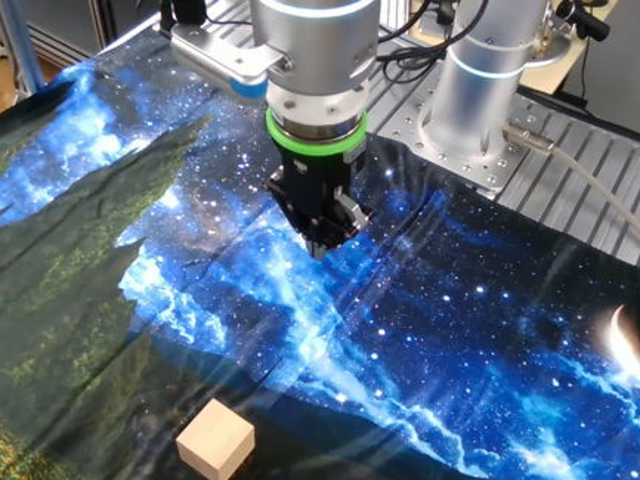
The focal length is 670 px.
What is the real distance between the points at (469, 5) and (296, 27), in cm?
57.5
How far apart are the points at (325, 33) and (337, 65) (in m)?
0.03
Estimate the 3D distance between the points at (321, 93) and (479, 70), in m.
0.56
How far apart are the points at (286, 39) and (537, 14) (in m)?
0.59
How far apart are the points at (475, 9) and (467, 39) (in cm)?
4.6
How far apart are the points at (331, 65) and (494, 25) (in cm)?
53.7
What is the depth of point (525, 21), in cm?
94.9
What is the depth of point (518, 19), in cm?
94.3
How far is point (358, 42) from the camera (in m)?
0.49
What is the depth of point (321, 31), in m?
0.48
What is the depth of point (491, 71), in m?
1.01
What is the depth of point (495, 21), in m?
0.95
